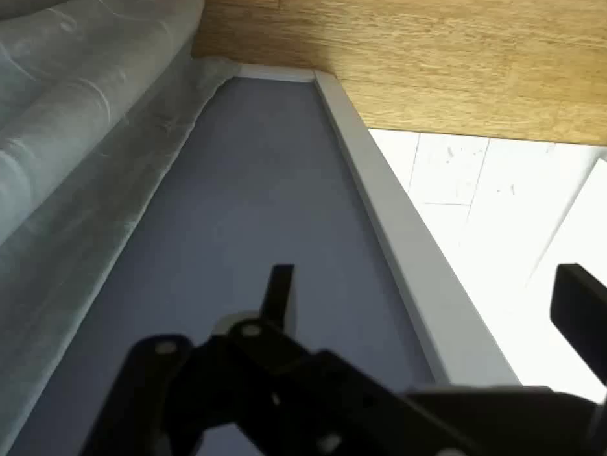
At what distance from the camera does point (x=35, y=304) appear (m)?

0.313 m.

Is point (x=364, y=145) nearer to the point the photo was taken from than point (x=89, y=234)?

No.

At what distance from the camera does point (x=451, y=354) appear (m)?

0.323 m.

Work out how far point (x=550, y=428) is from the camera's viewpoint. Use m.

0.083 m.

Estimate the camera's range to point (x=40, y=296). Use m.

0.321 m.

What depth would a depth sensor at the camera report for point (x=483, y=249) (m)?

1.723 m.

